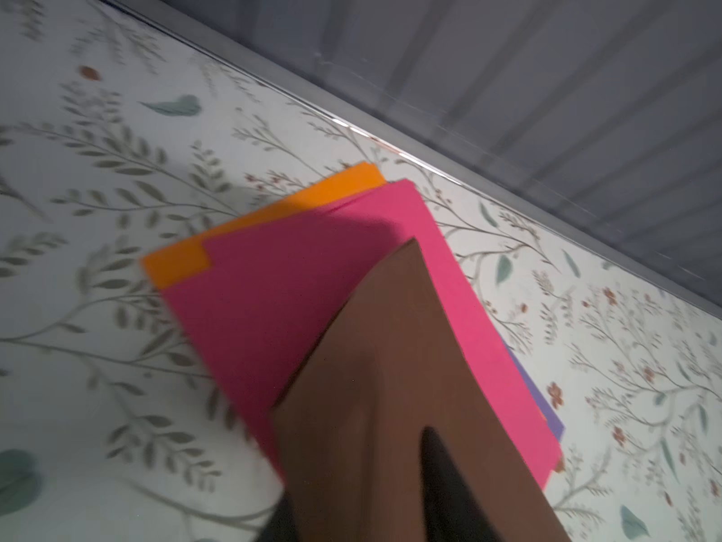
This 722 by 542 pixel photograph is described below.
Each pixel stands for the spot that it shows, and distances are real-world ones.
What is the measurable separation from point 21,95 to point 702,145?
1.514 feet

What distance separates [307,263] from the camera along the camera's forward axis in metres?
0.176

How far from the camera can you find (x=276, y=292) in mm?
163

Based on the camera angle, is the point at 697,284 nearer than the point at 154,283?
No

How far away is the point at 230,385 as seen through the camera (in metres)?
0.139

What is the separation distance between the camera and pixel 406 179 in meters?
0.232

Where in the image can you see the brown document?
(386, 376)

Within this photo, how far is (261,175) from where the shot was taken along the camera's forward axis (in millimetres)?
185

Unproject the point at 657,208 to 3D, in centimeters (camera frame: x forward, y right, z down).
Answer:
(31.5, 32.2, -6.4)

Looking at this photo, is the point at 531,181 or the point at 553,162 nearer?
the point at 553,162

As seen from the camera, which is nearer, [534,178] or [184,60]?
[184,60]

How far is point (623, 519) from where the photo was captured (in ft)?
0.692

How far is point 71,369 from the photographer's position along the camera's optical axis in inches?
4.85

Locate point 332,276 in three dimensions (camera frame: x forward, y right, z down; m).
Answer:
(0.180, -0.016, 0.003)

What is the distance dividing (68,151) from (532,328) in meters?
0.304

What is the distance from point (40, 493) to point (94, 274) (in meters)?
0.075

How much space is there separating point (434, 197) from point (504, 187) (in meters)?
0.129

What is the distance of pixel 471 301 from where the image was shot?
21.8 cm
